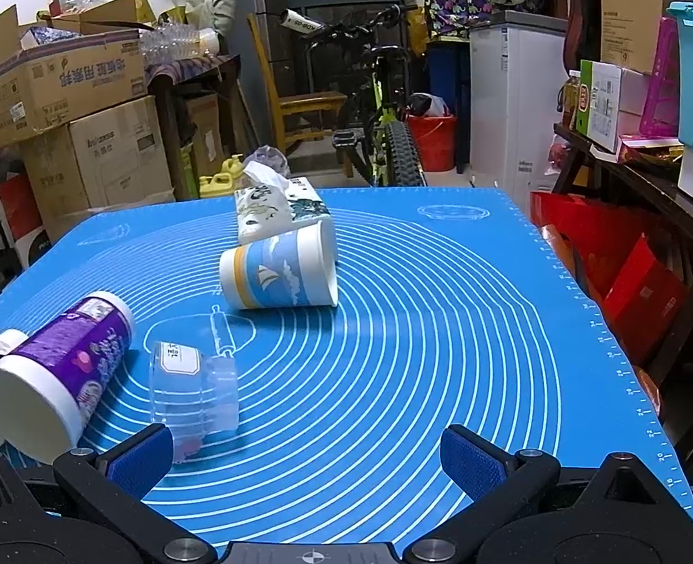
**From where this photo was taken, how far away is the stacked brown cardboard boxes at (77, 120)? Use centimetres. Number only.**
86

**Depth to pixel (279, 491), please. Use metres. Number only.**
0.20

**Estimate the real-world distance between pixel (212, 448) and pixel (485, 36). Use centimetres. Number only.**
173

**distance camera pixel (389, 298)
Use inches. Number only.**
14

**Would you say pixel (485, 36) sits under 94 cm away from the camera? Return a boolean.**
False

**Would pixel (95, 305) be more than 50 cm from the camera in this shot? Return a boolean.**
False

